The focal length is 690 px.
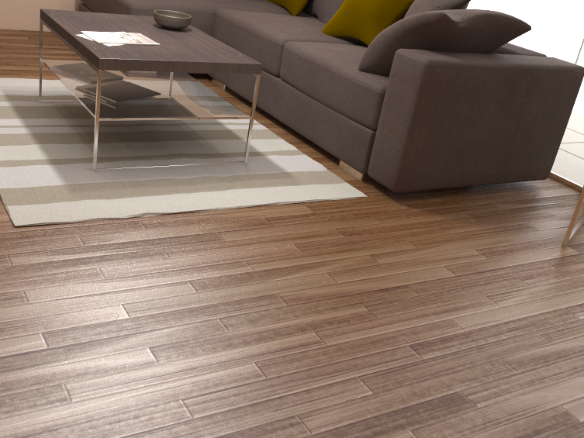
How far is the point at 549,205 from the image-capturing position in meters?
4.02

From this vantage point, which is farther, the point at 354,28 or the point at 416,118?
the point at 354,28

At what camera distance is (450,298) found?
279 cm

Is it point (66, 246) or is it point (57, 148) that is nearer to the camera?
point (66, 246)

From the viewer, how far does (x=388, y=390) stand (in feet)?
7.10

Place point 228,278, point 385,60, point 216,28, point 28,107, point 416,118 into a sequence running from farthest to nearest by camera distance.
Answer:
1. point 216,28
2. point 28,107
3. point 385,60
4. point 416,118
5. point 228,278

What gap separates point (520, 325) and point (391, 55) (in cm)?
168

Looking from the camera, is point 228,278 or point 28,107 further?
point 28,107

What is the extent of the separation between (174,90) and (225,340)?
2044mm

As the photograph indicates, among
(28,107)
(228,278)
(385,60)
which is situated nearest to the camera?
(228,278)

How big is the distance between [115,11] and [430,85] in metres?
2.68

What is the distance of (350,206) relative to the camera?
11.4 feet

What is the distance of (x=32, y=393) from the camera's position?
1.87m

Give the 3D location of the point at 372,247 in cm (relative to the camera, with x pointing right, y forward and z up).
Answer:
(36, 309, -13)

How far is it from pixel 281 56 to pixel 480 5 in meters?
1.55

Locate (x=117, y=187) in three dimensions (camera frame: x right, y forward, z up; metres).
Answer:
(-0.81, 3.18, 0.14)

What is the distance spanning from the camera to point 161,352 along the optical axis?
7.01ft

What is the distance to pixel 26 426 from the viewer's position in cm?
175

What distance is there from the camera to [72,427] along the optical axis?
178 centimetres

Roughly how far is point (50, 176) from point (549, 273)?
2339 millimetres

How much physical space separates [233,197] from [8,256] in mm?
1148

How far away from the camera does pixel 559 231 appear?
3.67m

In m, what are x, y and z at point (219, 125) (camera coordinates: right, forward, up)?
(-0.46, 4.32, 0.59)
